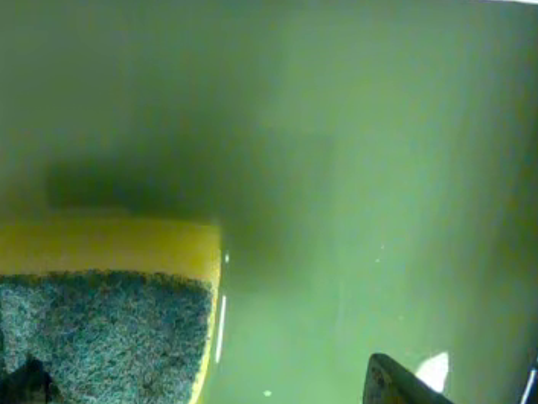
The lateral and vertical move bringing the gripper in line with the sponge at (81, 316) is 0.022m to the left and 0.018m up.
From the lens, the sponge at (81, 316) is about 0.086m away.
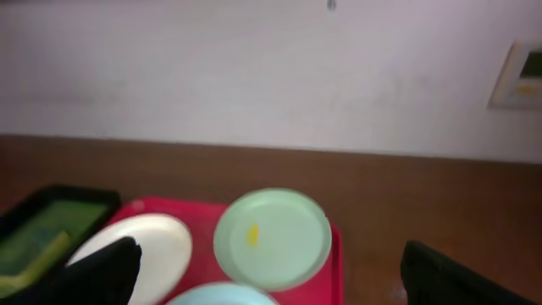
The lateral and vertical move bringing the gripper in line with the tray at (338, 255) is 0.102m to the right and 0.239m down.
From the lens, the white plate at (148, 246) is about 0.457m away.
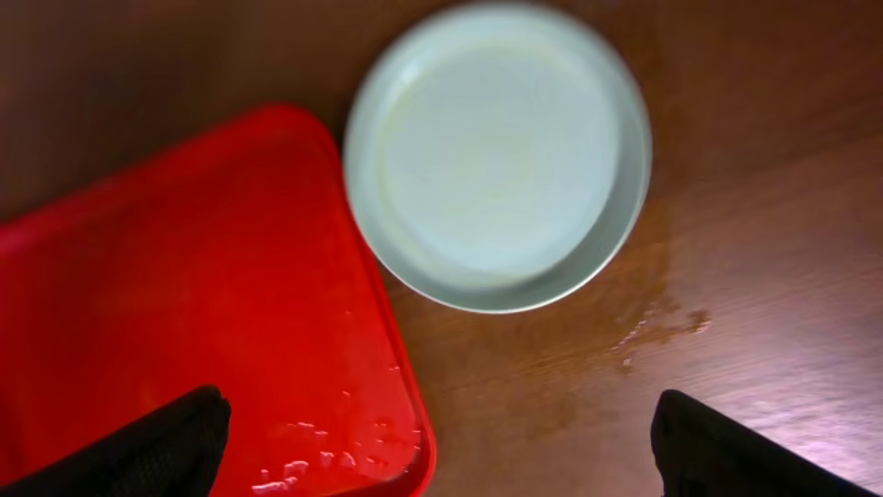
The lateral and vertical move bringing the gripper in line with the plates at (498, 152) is 0.040m to the right and 0.004m up.
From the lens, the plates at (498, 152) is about 0.301m away.
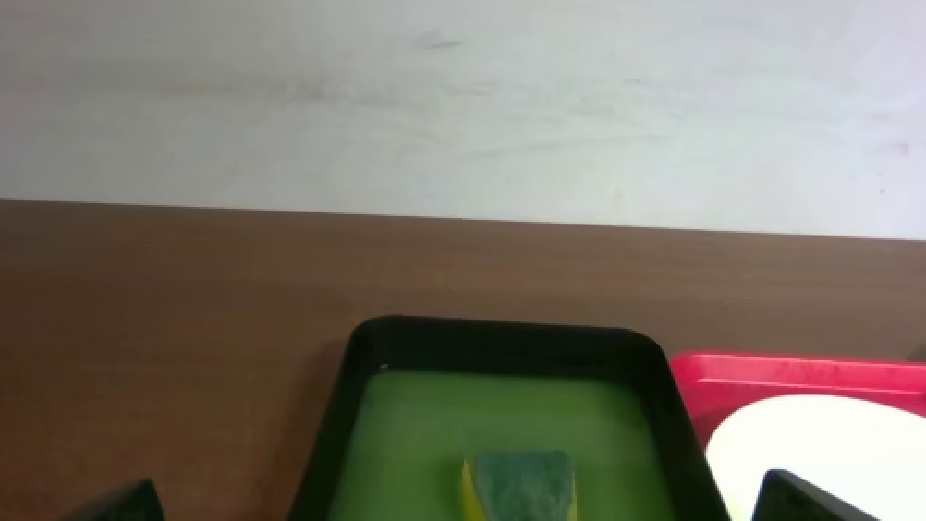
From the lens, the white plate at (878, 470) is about 0.330m away.
